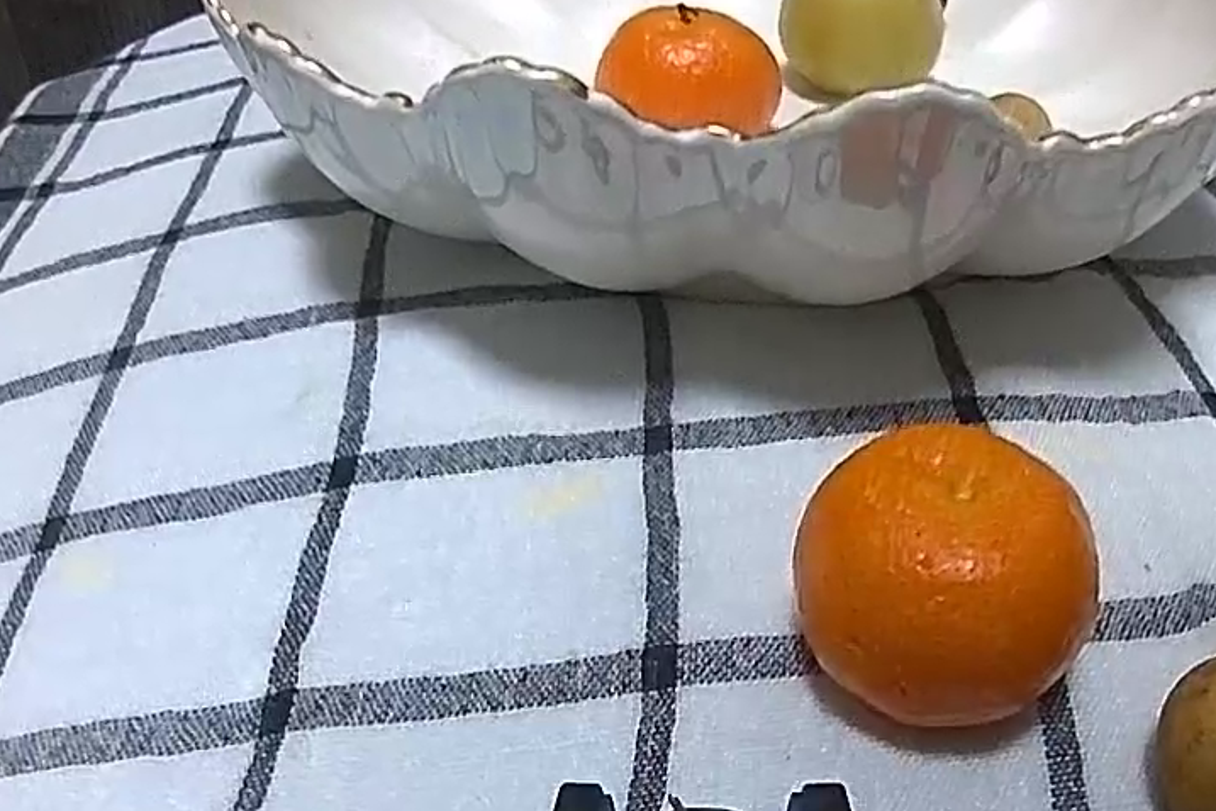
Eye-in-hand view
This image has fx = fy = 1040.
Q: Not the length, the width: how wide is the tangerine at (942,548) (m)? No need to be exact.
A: 0.04 meters.
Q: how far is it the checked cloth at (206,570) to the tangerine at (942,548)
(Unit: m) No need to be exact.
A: 0.13 meters.
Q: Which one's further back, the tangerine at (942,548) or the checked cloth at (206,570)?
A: The checked cloth.
